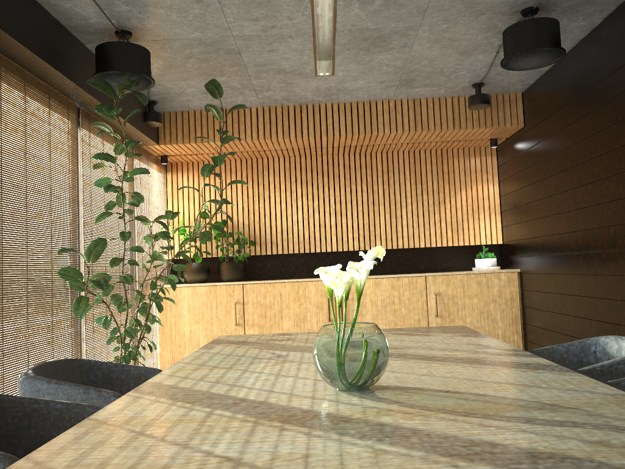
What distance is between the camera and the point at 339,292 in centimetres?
204

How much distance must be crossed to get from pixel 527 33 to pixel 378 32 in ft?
4.15

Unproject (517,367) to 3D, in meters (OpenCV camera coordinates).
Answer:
(0.89, 0.57, 2.34)

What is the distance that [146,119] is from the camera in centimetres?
639

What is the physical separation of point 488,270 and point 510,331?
0.84 meters

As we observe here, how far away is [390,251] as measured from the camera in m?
8.08

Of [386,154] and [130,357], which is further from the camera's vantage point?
[386,154]

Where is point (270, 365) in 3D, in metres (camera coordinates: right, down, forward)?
(-0.21, 0.64, 2.67)

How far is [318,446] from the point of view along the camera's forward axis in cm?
142

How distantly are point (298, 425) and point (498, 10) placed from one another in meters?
4.17

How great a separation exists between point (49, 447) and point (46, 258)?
3.35m

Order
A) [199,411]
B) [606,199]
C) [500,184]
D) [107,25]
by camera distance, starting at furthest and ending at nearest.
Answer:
1. [500,184]
2. [606,199]
3. [107,25]
4. [199,411]

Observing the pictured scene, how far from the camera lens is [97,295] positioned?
16.1ft

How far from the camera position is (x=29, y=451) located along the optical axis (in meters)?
2.34

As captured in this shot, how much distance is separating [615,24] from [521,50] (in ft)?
3.27

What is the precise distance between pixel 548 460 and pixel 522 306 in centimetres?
637

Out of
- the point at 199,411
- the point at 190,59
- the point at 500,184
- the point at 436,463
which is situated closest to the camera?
the point at 436,463

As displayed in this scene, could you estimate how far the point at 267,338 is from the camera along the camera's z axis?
3776 millimetres

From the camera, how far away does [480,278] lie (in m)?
7.22

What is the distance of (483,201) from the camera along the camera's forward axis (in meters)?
7.92

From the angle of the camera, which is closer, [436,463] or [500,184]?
[436,463]

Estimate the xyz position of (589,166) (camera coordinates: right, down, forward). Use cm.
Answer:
(266, -65, 519)

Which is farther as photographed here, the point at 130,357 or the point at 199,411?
the point at 130,357
